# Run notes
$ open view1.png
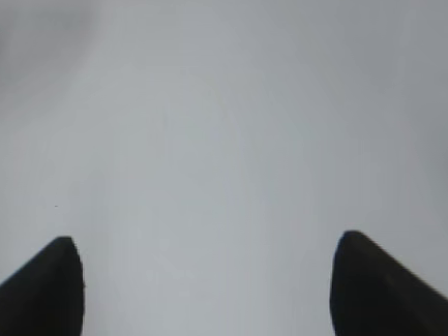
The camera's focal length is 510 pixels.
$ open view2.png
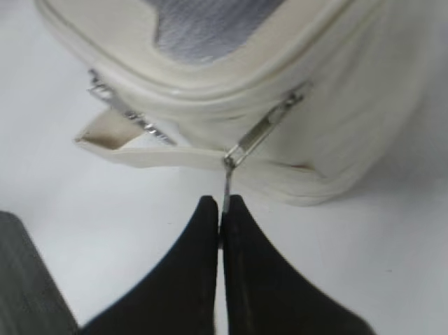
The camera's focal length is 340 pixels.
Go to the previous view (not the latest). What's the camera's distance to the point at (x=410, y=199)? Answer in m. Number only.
0.349

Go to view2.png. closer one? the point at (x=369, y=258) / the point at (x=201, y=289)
point at (x=201, y=289)

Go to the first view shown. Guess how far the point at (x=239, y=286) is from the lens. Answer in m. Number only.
0.315

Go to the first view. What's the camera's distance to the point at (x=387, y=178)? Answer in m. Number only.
0.359

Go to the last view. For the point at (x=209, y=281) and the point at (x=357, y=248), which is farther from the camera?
point at (x=357, y=248)

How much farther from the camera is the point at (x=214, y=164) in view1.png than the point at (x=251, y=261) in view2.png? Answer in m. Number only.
0.287

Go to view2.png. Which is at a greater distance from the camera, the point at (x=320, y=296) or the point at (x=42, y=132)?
point at (x=42, y=132)

